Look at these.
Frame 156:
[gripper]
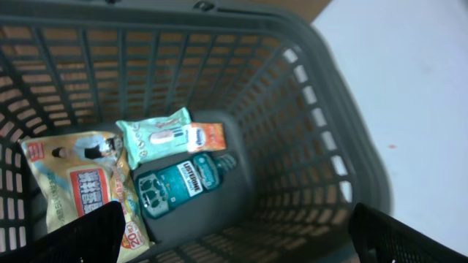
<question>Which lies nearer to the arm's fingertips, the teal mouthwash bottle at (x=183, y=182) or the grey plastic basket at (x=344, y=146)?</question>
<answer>the grey plastic basket</answer>
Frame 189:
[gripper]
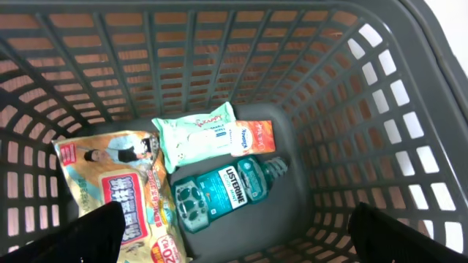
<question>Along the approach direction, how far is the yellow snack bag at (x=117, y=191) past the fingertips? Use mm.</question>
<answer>160 millimeters</answer>
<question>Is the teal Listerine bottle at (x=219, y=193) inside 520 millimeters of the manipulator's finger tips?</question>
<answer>yep</answer>
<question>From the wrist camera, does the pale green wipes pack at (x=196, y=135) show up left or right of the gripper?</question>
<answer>left</answer>
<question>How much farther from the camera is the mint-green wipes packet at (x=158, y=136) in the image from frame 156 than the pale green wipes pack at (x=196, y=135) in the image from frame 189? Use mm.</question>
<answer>54 millimeters</answer>
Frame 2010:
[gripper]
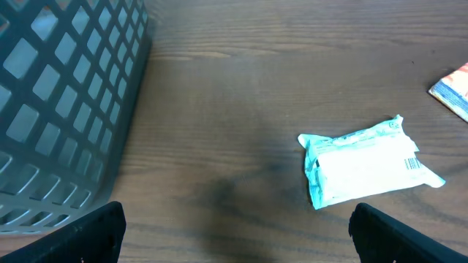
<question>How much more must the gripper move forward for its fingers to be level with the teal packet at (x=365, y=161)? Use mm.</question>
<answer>131 millimeters</answer>
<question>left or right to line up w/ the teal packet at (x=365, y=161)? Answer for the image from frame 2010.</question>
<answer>right</answer>
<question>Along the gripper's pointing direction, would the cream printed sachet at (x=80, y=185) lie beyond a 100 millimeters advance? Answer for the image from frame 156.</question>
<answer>yep</answer>
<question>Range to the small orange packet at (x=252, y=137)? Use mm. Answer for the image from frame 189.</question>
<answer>373 millimeters</answer>
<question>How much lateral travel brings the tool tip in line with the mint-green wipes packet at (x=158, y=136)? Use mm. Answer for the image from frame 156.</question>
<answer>left: 134 millimeters</answer>
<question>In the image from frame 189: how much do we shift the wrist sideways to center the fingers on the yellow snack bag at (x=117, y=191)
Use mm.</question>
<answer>left: 147 millimeters</answer>
